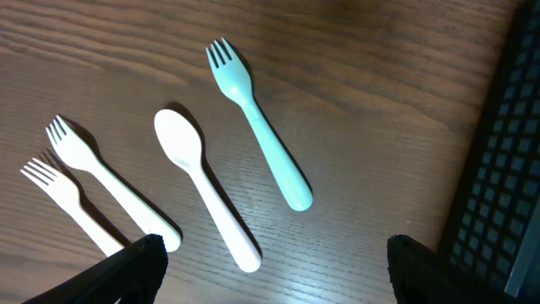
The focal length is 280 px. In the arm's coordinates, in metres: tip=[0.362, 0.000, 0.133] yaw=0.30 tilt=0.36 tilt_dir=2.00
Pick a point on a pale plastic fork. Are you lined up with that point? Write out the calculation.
Pale plastic fork: at (233, 79)
Going straight down, the gripper lands at: (279, 177)
Gap right in the picture ≈ -0.039 m
Gap up in the picture ≈ 0.080 m
Picture right, in the arm's axes = (cos(yaw), sin(yaw)) = (cos(0.30), sin(0.30)) = (0.955, 0.296)
Picture up, in the arm's axes = (-sin(yaw), cos(yaw)) = (-0.296, 0.955)
Move = gap right * picture right + gap up * picture up = -0.039 * (0.955, 0.296) + 0.080 * (-0.296, 0.955) = (-0.061, 0.065) m
Target = tip + move = (0.362, 0.000) + (-0.061, 0.065) = (0.301, 0.065) m
Length of the move = sqrt((-0.061)^2 + 0.065^2) = 0.089 m
Lined up (within 0.02 m)? 0.089 >= 0.02, so no
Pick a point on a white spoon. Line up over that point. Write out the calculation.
White spoon: at (177, 133)
Going straight down, the gripper lands at: (279, 177)
Gap right in the picture ≈ -0.086 m
Gap up in the picture ≈ 0.035 m
Picture right, in the arm's axes = (cos(yaw), sin(yaw)) = (cos(0.30), sin(0.30)) = (0.955, 0.296)
Picture up, in the arm's axes = (-sin(yaw), cos(yaw)) = (-0.296, 0.955)
Move = gap right * picture right + gap up * picture up = -0.086 * (0.955, 0.296) + 0.035 * (-0.296, 0.955) = (-0.092, 0.008) m
Target = tip + move = (0.362, 0.000) + (-0.092, 0.008) = (0.270, 0.008) m
Length of the move = sqrt((-0.092)^2 + 0.008^2) = 0.092 m
Already lined up (within 0.02 m)? 0.092 >= 0.02, so no
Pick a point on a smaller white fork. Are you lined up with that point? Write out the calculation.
Smaller white fork: at (51, 181)
Going straight down, the gripper lands at: (279, 177)
Gap right in the picture ≈ -0.208 m
Gap up in the picture ≈ -0.010 m
Picture right, in the arm's axes = (cos(yaw), sin(yaw)) = (cos(0.30), sin(0.30)) = (0.955, 0.296)
Picture up, in the arm's axes = (-sin(yaw), cos(yaw)) = (-0.296, 0.955)
Move = gap right * picture right + gap up * picture up = -0.208 * (0.955, 0.296) + (-0.010) * (-0.296, 0.955) = (-0.196, -0.071) m
Target = tip + move = (0.362, 0.000) + (-0.196, -0.071) = (0.166, -0.071) m
Length of the move = sqrt((-0.196)^2 + (-0.071)^2) = 0.208 m
Lined up (within 0.02 m)? 0.208 >= 0.02, so no
